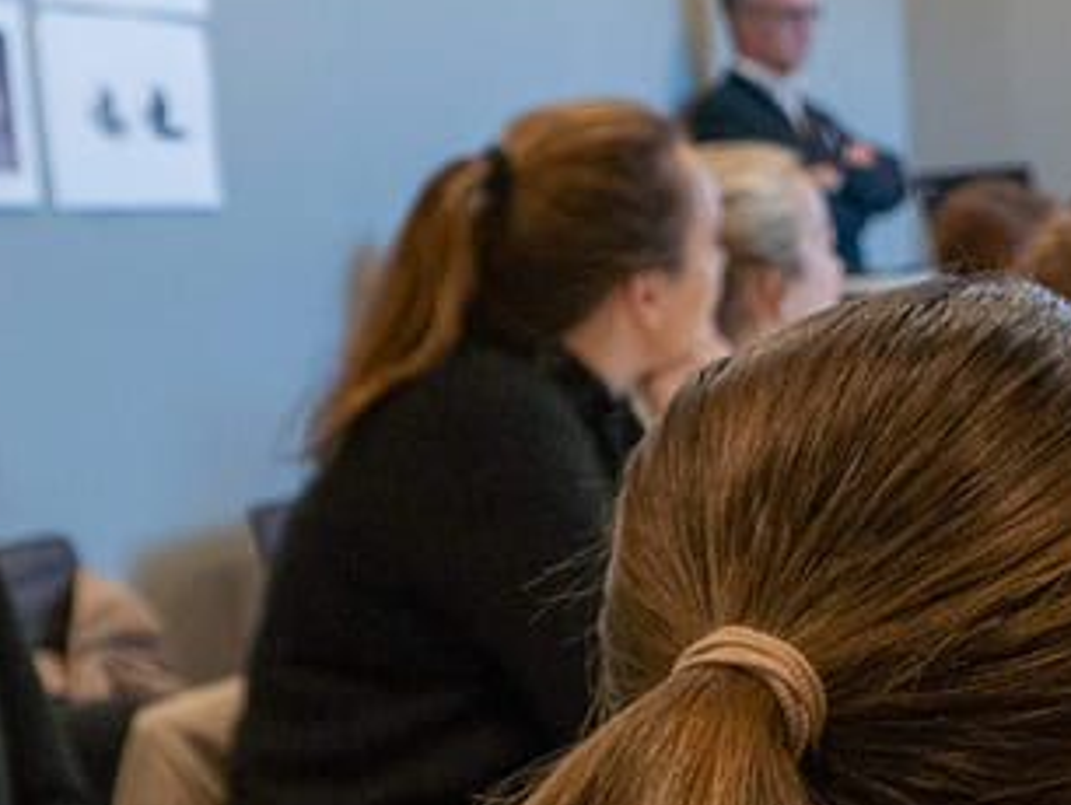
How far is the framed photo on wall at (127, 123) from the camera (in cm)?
399.2
